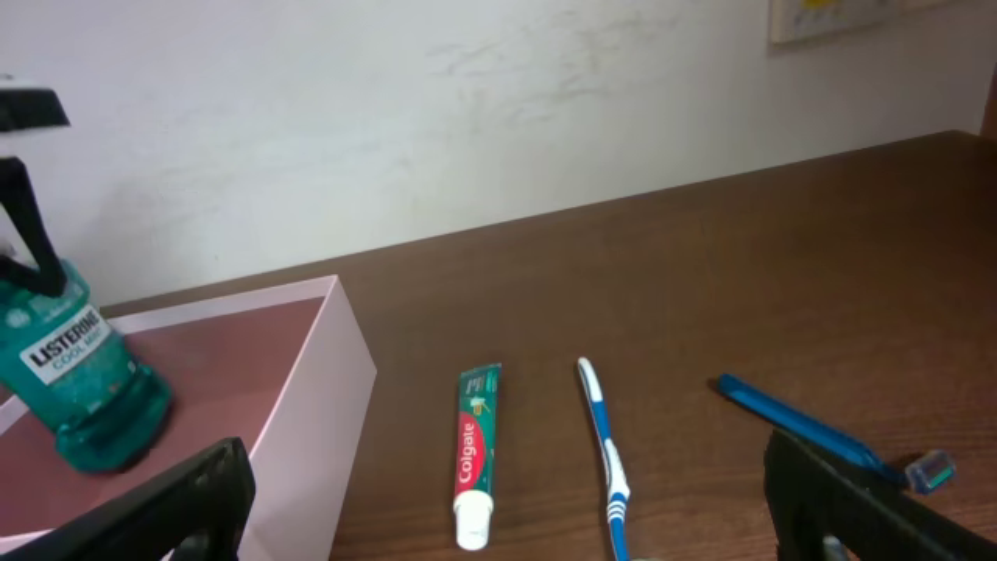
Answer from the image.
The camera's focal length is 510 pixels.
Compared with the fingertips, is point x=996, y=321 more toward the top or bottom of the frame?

Top.

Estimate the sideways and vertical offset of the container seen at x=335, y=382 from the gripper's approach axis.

103 mm to the left, then 123 mm down.

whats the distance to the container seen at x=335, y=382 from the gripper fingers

252 mm.

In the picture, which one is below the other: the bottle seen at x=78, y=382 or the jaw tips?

The jaw tips.

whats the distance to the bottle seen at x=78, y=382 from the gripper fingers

343 mm.

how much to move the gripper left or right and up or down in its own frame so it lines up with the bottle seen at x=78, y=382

263 mm to the left, then 119 mm down.

